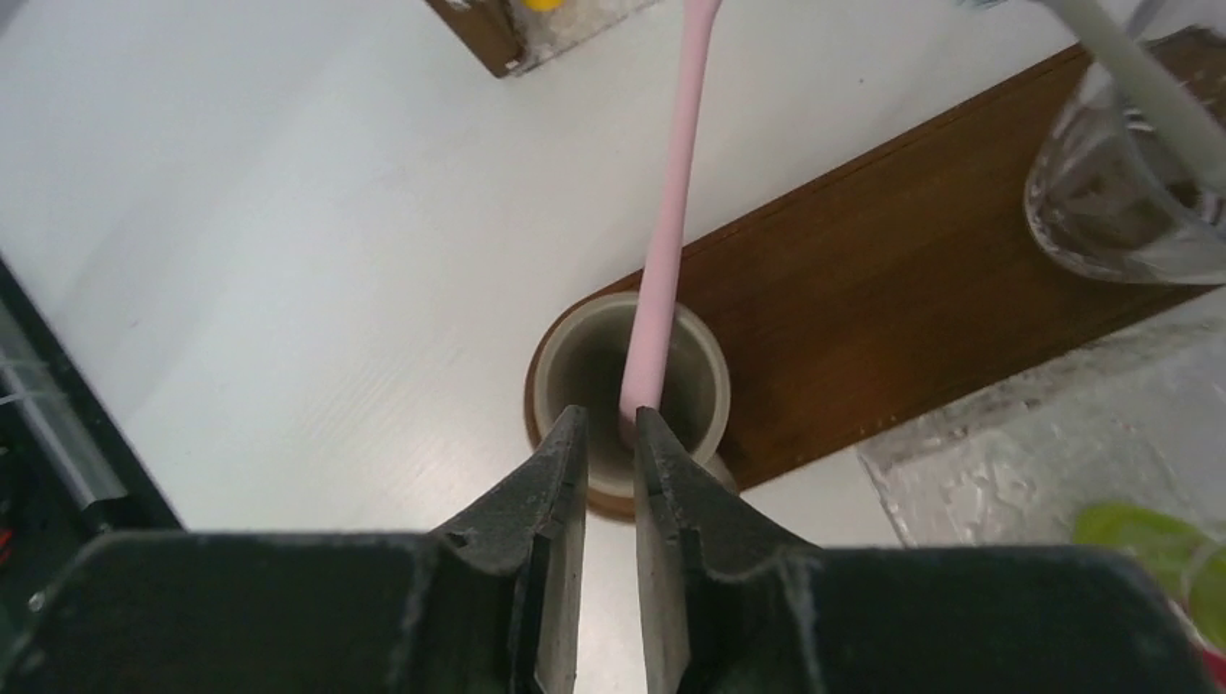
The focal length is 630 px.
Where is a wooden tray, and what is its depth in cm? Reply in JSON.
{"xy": [879, 292], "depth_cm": 24.0}
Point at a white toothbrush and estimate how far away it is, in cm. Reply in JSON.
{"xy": [1189, 130], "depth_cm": 15.4}
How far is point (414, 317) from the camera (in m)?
0.32
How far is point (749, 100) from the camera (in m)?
0.28
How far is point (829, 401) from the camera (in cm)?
24.2
